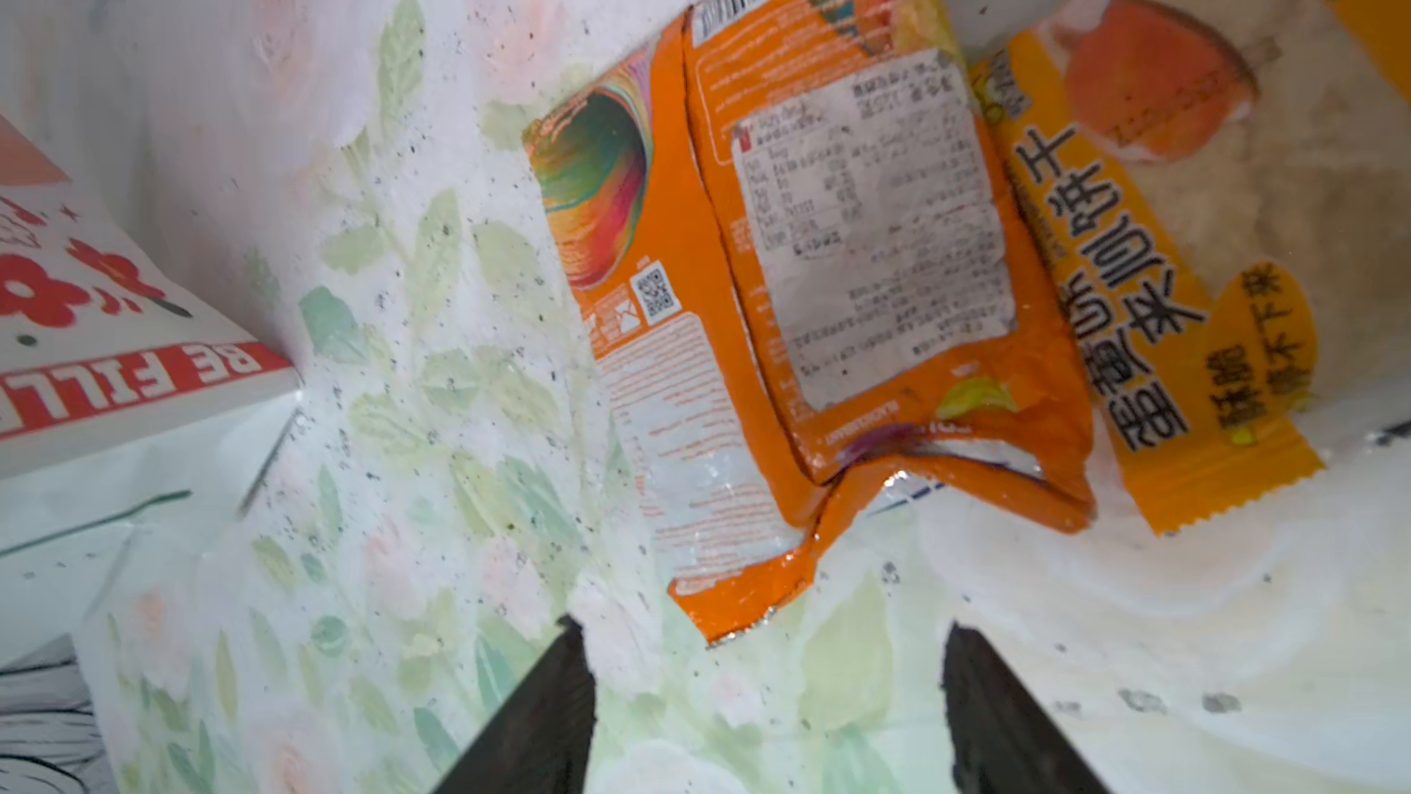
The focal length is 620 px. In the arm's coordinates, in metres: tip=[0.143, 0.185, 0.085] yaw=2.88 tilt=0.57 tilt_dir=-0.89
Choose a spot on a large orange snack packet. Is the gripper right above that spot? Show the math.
Large orange snack packet: at (1320, 232)
Going straight down, the gripper lands at: (866, 520)
Error right in the image ~ 0.076 m
Error up in the image ~ 0.060 m
Image right, in the arm's axes = (cos(yaw), sin(yaw)) = (cos(2.88), sin(2.88)) = (-0.966, 0.259)
Image up, in the arm's axes = (-sin(yaw), cos(yaw)) = (-0.259, -0.966)
Move = error right * image right + error up * image up = 0.076 * (-0.966, 0.259) + 0.060 * (-0.259, -0.966) = (-0.089, -0.038) m
Target = tip + move = (0.143, 0.185) + (-0.089, -0.038) = (0.054, 0.147) m
Length of the move = sqrt((-0.089)**2 + (-0.038)**2) = 0.097 m
Lined up (within 0.02 m)? 0.097 >= 0.02, so no
